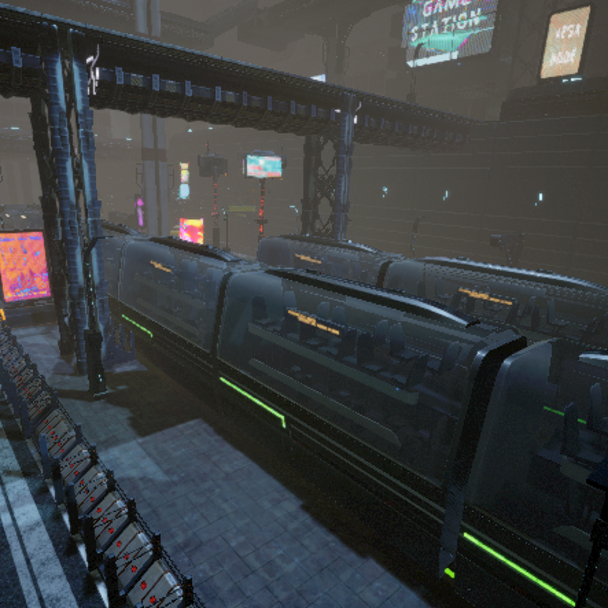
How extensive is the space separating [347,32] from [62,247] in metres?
38.0

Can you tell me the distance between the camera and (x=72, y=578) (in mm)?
8218

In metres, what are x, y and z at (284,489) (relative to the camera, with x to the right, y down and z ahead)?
(-0.51, 4.78, 11.12)

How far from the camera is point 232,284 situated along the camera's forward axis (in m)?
13.3

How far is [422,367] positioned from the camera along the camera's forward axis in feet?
29.8

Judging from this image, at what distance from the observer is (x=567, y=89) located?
27.7m

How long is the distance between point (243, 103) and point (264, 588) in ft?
58.1

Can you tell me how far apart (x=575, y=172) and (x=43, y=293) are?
113ft

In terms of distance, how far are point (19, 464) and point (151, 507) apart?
4.26m

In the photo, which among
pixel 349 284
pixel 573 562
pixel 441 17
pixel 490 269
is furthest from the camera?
pixel 441 17

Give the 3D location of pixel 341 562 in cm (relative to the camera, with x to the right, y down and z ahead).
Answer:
(76, 540, 901)

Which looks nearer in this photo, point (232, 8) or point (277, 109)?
point (277, 109)

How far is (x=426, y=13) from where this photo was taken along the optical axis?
144 feet

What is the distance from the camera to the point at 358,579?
862 cm

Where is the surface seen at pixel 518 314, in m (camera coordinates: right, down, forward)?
(7.20, 0.40, 15.11)

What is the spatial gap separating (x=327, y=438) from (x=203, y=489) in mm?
3507

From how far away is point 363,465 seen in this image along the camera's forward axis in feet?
31.6

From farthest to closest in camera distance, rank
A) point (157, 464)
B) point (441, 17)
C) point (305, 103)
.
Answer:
point (441, 17) > point (305, 103) > point (157, 464)

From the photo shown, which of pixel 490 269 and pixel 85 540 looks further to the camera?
pixel 490 269

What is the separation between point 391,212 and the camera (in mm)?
37489

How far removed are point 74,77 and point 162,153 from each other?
27.2 meters

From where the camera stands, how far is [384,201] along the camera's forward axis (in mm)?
38105

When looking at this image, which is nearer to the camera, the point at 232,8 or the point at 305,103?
the point at 305,103
